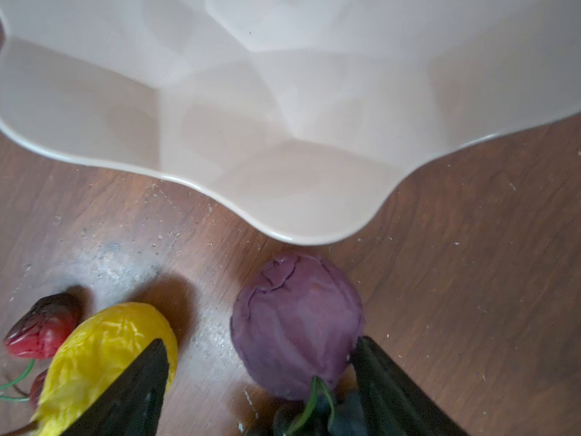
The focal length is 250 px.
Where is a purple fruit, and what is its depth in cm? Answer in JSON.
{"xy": [297, 321], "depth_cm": 9.5}
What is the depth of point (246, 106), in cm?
12.0
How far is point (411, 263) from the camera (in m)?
0.143
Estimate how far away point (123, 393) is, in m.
0.068
